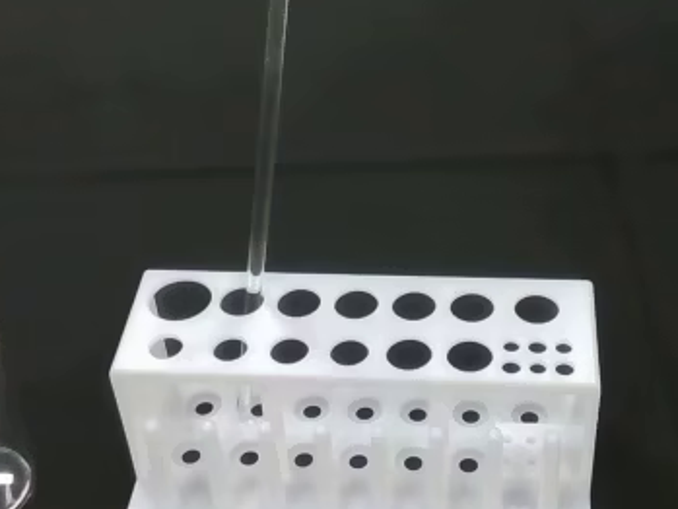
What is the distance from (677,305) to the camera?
688 millimetres

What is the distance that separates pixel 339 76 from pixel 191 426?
0.379 metres

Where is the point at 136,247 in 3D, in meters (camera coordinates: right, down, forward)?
(-0.126, -0.004, 0.755)

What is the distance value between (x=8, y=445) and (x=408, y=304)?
0.679ft

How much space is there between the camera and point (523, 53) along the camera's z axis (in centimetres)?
89.5

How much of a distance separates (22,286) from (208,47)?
0.277 meters

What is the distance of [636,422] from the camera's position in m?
0.626

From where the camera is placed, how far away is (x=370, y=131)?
2.732 ft

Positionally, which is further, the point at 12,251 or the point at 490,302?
the point at 12,251

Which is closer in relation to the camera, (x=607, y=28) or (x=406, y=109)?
(x=406, y=109)

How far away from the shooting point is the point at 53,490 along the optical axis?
2.038 ft

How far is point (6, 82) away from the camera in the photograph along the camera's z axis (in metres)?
0.901

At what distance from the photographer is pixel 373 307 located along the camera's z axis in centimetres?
58.2

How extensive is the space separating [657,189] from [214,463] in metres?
0.351

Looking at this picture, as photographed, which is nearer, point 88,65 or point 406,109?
point 406,109

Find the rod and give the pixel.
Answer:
(261, 158)

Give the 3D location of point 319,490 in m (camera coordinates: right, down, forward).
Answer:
(-0.009, 0.118, 0.597)

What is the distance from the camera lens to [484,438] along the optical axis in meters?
0.563
